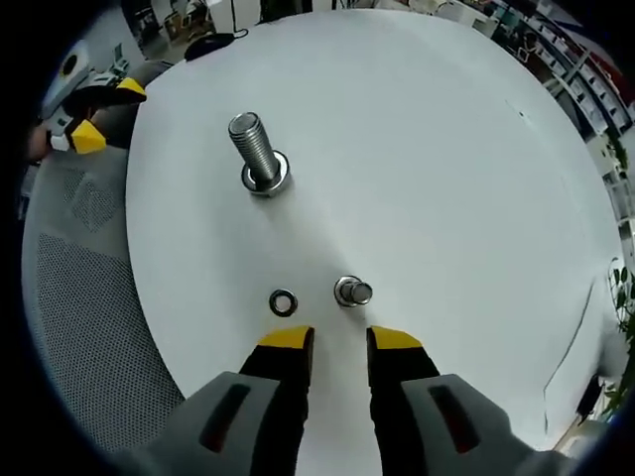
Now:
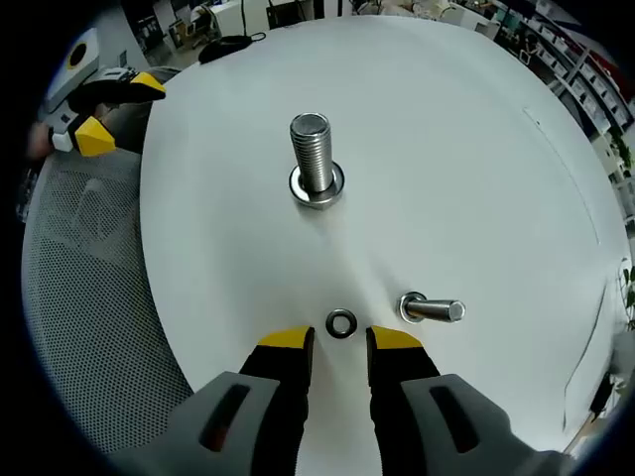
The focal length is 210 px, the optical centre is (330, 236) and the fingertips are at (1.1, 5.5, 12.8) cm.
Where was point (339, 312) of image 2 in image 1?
[282, 293]
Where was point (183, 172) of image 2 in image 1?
[161, 167]
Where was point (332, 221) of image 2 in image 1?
[282, 208]
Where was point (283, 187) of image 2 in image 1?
[241, 178]
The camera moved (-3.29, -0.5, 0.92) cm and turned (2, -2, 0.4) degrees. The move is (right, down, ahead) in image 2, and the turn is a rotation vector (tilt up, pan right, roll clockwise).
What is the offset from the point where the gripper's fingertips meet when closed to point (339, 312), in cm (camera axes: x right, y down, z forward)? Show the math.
Same point in image 1: (282, 293)
Lens distortion: small
Corrected for the turn = (282, 293) rotated by (-2, 2, -0.4) degrees = (290, 301)
Shift in x = 290 - 339 = -49 px
Pixels from centre = 290 - 330 = -40 px
Depth = (focal length * move right - pixels from centre * move ahead) / shift = (210 * (-3.29) - (-40) * 0.92) / (-49) = (-690.9 - (-36.8)) / (-49) = -654.1 / (-49) = 13.3 cm
Right of the camera ~ 0.6 cm
Down from the camera ~ 5.1 cm
From the fingertips = (right, down, depth) - fingertips = (0.6, 5.1, 13.3) - (1.1, 5.5, 12.8) = (-0.5, -0.4, 0.5) cm
If I closed now, would that point be between the fingertips? maybe
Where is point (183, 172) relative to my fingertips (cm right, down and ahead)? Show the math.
Same point in image 1: (161, 167)
Lens distortion: too large to triangulate
Estimated depth ~ 16.4 cm
Right of the camera ~ -14.7 cm
Down from the camera ~ -6.4 cm
From the fingertips = (right, down, depth) - fingertips = (-14.7, -6.4, 16.4) - (1.1, 5.5, 12.8) = (-15.8, -11.9, 3.6) cm
If I closed now, would that point be between the fingertips? no
